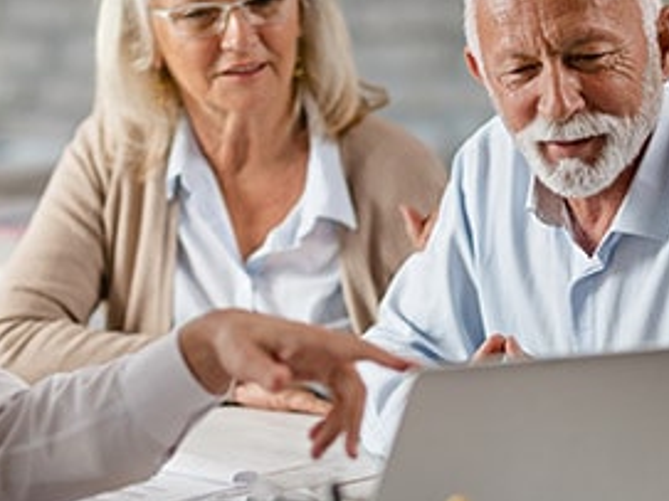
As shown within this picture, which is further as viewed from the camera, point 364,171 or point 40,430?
point 364,171

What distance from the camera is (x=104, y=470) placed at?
7.12ft

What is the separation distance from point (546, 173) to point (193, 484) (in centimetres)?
49

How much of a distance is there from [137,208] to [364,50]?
9.20ft

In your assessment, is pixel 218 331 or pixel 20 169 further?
pixel 20 169

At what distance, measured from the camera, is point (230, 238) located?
10.8 feet

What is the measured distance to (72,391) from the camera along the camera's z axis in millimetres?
2215

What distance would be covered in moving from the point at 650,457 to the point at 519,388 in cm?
18

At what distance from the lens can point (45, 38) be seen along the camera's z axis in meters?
6.54

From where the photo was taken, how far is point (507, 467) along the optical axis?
1815 millimetres

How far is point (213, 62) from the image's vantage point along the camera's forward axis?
330 cm

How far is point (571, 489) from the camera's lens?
1858mm

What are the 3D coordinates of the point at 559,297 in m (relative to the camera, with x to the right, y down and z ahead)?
(0.24, 0.05, 2.52)

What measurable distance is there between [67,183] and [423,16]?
275 cm

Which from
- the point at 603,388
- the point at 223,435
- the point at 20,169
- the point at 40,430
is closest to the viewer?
the point at 603,388

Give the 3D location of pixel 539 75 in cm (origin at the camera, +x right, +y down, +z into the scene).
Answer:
(21, -18, 243)

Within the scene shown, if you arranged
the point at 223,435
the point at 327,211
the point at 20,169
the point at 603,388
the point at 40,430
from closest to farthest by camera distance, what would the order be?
the point at 603,388 → the point at 40,430 → the point at 223,435 → the point at 327,211 → the point at 20,169

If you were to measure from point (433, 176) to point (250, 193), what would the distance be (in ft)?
0.85

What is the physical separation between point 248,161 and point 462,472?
5.28 feet

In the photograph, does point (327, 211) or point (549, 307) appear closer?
point (549, 307)

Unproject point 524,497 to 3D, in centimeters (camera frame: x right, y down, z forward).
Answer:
(15, 19, 185)

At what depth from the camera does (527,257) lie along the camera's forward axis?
2562 mm

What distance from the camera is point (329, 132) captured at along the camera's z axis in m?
3.34
